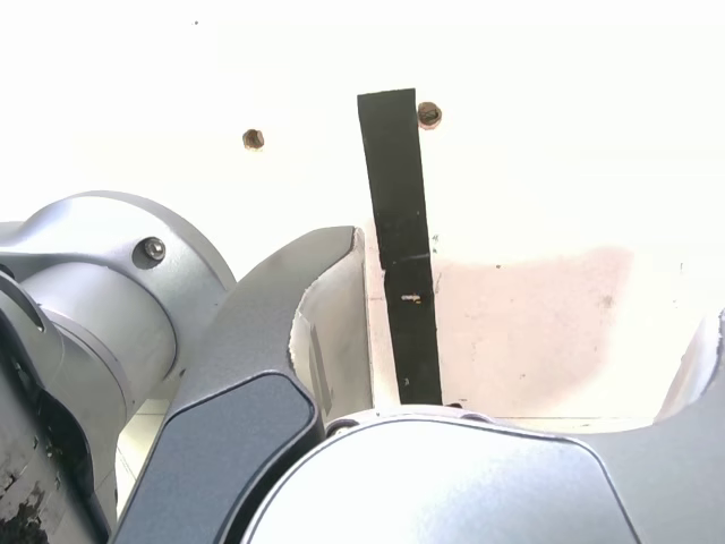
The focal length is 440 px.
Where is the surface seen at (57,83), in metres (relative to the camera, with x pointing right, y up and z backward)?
(-0.114, 0.071, -0.165)

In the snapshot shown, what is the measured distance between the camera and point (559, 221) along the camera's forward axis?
16.2 cm

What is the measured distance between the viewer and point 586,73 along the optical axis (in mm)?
139

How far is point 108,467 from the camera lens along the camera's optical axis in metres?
0.14

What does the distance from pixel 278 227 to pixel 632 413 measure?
0.18 meters

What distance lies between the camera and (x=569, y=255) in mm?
168

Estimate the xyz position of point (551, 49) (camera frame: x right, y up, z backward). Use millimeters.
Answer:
(60, 70, -138)

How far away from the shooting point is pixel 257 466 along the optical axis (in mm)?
61

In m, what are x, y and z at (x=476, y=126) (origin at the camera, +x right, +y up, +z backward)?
(0.040, 0.050, -0.151)

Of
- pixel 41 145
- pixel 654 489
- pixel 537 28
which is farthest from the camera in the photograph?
pixel 41 145

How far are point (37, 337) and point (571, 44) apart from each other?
0.581ft

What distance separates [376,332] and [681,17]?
0.15m

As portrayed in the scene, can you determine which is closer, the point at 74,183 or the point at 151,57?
the point at 151,57

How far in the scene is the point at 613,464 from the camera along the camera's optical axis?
0.05 m

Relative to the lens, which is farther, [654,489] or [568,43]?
[568,43]

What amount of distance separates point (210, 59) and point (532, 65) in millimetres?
109

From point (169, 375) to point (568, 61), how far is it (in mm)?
196

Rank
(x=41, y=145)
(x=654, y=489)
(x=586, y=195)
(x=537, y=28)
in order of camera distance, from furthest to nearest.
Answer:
1. (x=41, y=145)
2. (x=586, y=195)
3. (x=537, y=28)
4. (x=654, y=489)

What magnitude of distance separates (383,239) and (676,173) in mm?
104

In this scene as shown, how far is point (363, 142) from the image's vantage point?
0.16 m

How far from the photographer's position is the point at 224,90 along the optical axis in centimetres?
15.7

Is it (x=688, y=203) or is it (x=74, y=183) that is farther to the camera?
(x=74, y=183)

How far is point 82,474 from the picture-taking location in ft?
0.44
